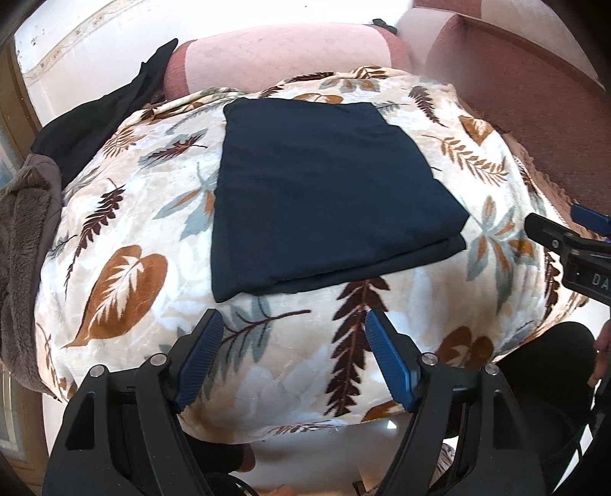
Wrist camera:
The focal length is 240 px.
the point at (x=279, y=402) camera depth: 0.17 m
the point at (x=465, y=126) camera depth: 0.37 m
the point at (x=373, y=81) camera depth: 0.49 m
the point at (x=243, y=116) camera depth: 0.32 m
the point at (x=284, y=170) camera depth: 0.24 m
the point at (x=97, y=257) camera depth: 0.23 m
